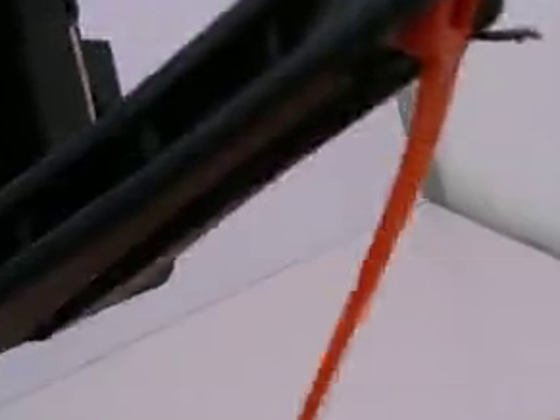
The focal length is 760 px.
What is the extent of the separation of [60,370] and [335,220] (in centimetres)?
34.3

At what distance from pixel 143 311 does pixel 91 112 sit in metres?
0.72

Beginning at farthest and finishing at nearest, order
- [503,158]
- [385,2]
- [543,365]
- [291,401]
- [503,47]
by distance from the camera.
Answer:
[503,158], [503,47], [291,401], [543,365], [385,2]

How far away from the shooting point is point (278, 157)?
0.237ft

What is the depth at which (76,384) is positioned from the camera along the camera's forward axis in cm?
77.4

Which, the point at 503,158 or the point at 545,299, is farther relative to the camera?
the point at 503,158

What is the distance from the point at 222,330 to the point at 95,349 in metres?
0.14

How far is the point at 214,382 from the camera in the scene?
700 mm

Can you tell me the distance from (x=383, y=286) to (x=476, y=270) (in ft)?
0.30

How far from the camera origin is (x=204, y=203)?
7.4cm

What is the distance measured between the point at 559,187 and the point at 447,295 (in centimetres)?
14.6

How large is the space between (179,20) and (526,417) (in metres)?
0.49

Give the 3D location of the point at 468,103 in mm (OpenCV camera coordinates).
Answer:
(199, -113, 797)

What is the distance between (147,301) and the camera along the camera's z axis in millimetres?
811

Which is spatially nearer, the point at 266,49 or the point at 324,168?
the point at 266,49

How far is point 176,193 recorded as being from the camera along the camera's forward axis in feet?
0.22

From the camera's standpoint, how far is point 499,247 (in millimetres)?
764

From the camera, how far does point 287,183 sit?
2.763ft

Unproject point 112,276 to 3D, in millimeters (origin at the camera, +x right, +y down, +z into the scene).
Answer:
(-18, 7, 80)

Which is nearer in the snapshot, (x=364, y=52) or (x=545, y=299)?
(x=364, y=52)

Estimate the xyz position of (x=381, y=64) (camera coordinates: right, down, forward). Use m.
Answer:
(0.009, -0.012, 0.065)

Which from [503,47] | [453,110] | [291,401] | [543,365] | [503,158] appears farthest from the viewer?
[453,110]

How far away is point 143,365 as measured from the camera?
2.525 feet
